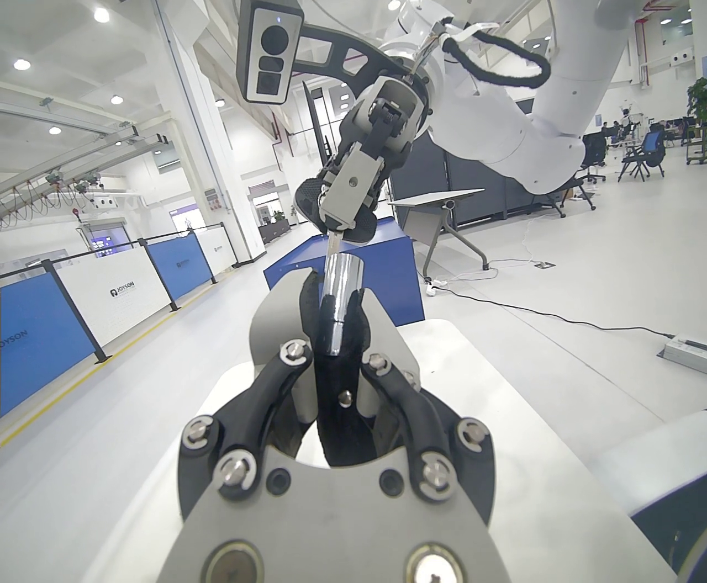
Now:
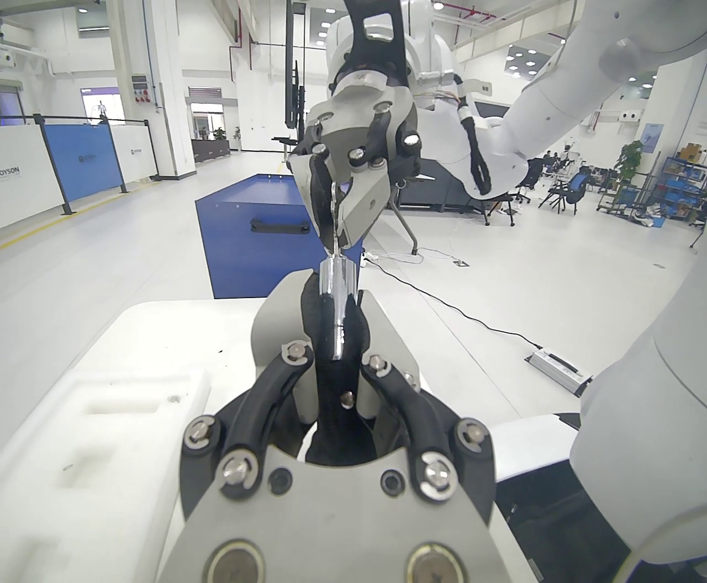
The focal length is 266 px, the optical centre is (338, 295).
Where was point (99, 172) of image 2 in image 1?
[193, 271]
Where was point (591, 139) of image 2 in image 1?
[650, 95]
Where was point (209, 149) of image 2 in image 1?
[273, 230]
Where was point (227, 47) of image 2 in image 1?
[270, 145]
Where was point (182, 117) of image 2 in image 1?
[248, 211]
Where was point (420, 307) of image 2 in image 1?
[508, 323]
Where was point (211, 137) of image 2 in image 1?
[273, 220]
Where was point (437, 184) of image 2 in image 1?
[490, 192]
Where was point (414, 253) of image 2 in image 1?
[486, 268]
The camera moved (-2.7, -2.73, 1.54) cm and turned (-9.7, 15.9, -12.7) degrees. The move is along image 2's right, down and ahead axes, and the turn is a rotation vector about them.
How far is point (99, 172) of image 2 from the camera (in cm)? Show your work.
Match in image 1: (193, 271)
Lens distortion: too large to triangulate
Estimated depth ≈ 378.2 cm
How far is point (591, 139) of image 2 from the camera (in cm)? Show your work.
Match in image 1: (650, 95)
Lens distortion: too large to triangulate
Estimated depth ≈ 529.7 cm
